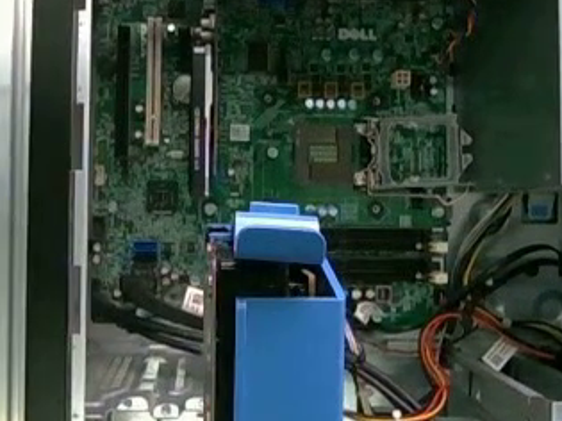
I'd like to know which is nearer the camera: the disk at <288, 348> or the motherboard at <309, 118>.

the disk

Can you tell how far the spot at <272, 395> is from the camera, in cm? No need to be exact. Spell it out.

thirteen centimetres

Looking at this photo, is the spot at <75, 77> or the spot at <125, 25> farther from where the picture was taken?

the spot at <125, 25>

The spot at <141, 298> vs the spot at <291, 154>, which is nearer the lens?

the spot at <141, 298>

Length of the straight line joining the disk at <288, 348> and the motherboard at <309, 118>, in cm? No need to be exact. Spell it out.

thirty-seven centimetres

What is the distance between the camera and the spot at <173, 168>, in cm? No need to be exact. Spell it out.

forty-eight centimetres

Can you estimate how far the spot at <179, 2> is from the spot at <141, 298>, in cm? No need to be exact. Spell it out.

twenty centimetres

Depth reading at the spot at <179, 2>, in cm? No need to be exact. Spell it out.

forty-seven centimetres

